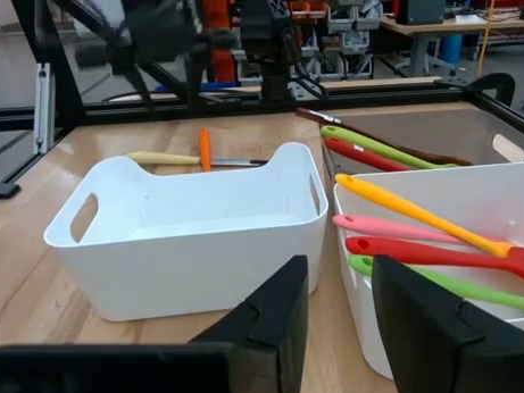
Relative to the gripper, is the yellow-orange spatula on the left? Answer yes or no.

no

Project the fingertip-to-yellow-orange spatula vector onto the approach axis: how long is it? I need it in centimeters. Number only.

17.1

